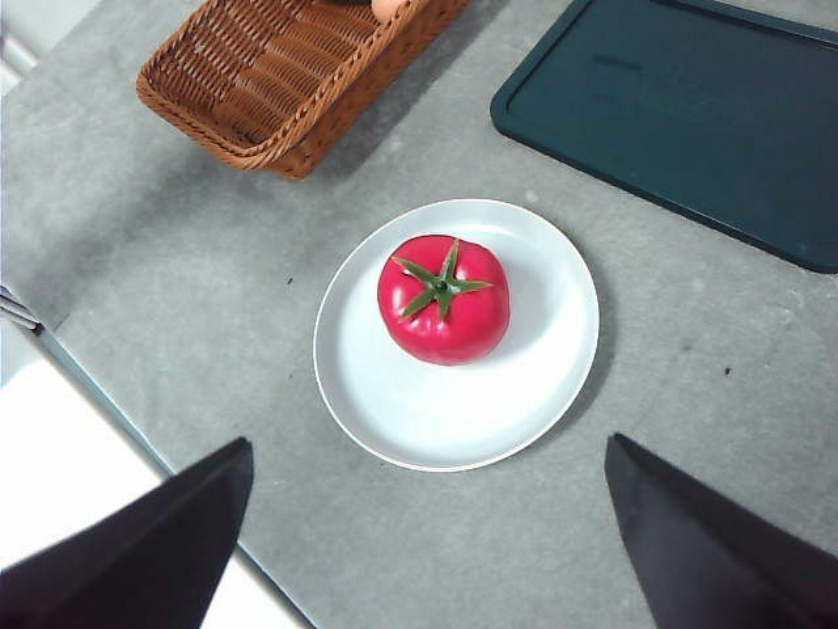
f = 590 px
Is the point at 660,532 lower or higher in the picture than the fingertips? Lower.
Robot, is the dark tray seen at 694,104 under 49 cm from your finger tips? Yes.
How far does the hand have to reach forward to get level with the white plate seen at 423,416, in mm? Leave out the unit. 217
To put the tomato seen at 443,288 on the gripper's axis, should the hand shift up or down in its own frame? down
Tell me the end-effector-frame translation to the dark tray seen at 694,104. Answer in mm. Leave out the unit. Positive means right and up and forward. [180, 58, 323]
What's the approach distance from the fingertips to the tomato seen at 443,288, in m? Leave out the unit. 0.210
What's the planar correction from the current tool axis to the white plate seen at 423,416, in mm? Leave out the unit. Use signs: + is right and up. [-4, -122]
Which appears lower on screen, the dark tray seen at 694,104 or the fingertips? The fingertips.
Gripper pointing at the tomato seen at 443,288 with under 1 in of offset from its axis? No.
